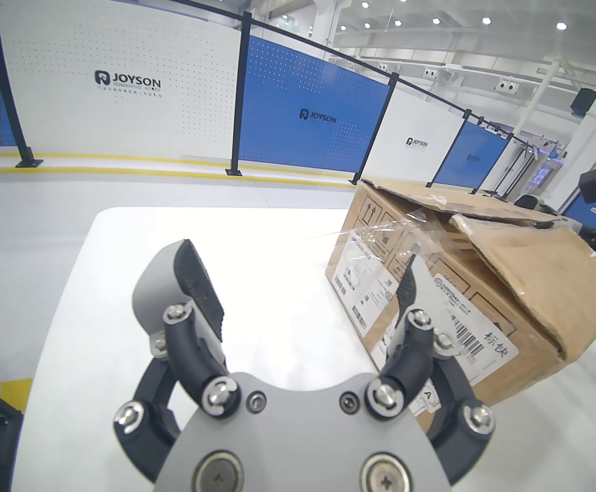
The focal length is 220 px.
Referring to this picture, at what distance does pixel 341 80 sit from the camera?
6.388ft

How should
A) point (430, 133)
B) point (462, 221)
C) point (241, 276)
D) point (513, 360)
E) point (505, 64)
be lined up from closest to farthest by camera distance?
point (513, 360), point (462, 221), point (241, 276), point (430, 133), point (505, 64)

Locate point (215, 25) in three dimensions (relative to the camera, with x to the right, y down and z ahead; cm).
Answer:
(-60.1, -151.9, 142.5)

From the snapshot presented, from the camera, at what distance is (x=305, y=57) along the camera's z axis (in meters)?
1.74

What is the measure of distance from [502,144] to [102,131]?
499.4 cm

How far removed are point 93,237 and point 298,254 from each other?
1.011 ft

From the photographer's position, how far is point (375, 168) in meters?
2.76

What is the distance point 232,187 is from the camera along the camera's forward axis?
186.9 centimetres

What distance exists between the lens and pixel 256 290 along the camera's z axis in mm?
312

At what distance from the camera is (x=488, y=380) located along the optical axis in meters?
0.15

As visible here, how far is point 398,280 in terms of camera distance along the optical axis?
22.2 centimetres

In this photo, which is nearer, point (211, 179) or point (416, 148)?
point (211, 179)

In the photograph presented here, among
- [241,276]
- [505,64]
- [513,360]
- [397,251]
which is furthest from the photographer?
[505,64]

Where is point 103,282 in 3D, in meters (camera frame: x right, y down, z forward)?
(-0.239, 0.043, 0.255)

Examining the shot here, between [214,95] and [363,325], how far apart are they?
206.4 cm

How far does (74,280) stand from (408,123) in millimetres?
3049

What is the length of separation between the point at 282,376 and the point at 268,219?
30.5cm

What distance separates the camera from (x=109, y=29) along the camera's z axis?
4.008ft

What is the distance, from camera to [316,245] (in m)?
0.43

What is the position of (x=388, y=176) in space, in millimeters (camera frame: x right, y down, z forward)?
(1128, -926, 2915)

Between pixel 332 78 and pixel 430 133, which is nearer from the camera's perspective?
pixel 332 78

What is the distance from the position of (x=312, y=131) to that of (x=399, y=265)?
2262mm

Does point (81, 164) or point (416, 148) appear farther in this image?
point (416, 148)
